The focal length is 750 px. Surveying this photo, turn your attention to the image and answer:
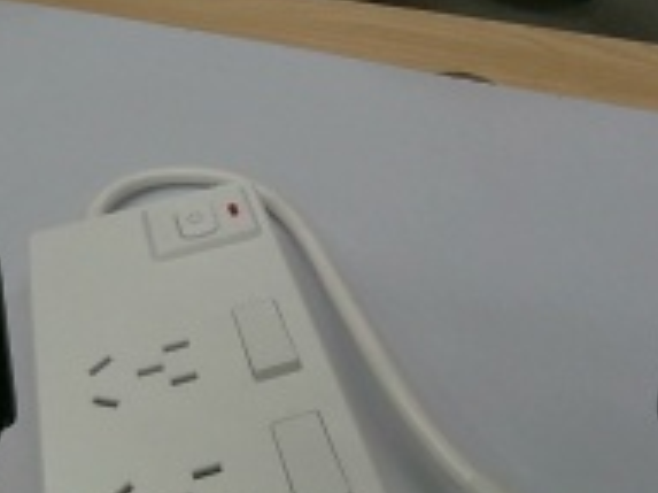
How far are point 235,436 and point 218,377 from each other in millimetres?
20

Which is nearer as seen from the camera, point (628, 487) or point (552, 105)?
point (628, 487)

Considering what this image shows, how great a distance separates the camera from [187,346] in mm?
226

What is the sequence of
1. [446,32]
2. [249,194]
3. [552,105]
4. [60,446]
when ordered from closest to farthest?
[60,446], [249,194], [552,105], [446,32]

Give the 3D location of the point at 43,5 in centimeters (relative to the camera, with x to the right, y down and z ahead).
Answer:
(-17.8, -15.0, 44.9)

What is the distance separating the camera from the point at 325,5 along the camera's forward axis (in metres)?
0.478

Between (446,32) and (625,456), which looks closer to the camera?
(625,456)

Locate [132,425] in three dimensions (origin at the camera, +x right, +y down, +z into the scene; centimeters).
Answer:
(-5.5, 5.0, 20.7)

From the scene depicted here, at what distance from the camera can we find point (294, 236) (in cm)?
29.1

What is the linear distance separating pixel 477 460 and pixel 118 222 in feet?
0.478

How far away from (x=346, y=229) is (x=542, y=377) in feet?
0.307

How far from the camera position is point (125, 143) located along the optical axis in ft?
1.124

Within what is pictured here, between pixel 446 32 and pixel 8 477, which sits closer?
pixel 8 477

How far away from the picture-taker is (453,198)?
307mm

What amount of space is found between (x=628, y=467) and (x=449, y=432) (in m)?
0.050

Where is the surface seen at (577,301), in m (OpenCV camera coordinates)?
(0.085, 0.019, 0.266)

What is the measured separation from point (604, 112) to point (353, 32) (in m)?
0.165

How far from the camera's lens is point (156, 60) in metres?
0.396

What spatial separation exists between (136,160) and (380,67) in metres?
0.134

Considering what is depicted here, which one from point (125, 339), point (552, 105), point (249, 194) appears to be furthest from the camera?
point (552, 105)

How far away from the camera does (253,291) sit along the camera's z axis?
24.1 centimetres

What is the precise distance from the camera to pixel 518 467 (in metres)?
0.222

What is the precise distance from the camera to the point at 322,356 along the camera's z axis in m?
0.222
